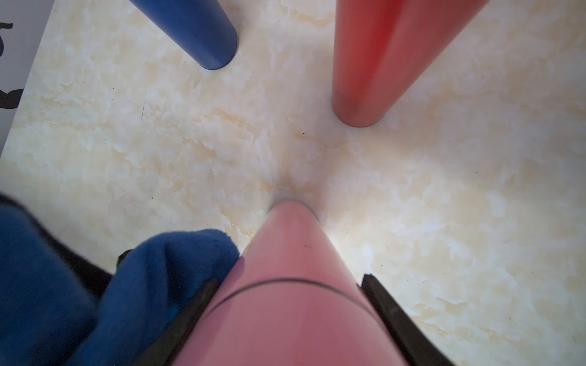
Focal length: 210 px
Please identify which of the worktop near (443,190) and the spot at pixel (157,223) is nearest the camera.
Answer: worktop near (443,190)
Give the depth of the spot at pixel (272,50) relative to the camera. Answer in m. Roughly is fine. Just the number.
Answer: 0.28
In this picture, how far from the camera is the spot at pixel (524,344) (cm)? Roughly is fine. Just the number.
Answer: 20
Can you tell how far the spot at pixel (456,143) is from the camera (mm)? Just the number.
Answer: 225
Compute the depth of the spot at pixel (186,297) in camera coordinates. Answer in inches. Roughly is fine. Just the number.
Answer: 4
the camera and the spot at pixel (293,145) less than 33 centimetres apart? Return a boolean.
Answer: true
